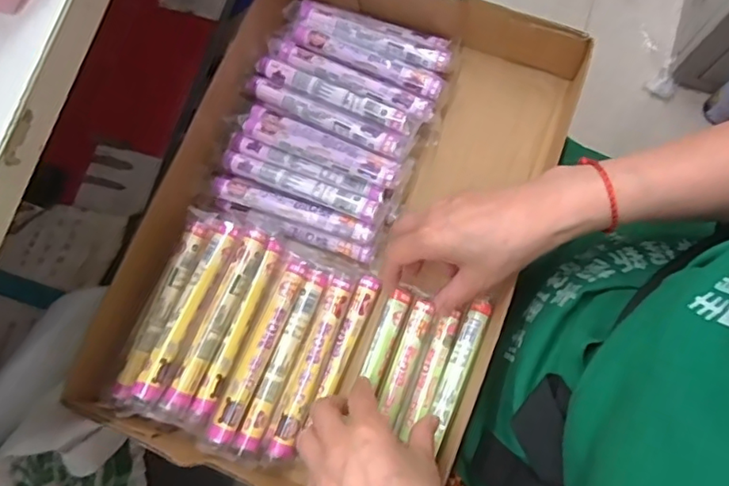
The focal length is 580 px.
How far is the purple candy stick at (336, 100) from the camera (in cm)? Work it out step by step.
Edges: (256, 65), (414, 128)
Real size ≈ 14.5 cm
Apparent size = √((414 - 256)² + (128 - 65)²) = 170 px
Depth = focal length · real size / apparent size = 580 · 14.5 / 170 = 49.5 cm
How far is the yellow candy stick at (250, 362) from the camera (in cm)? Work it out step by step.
Edges: (299, 259), (215, 444)
Real size ≈ 15.3 cm
Apparent size = √((299 - 215)² + (444 - 259)²) = 203 px
Depth = focal length · real size / apparent size = 580 · 15.3 / 203 = 43.7 cm
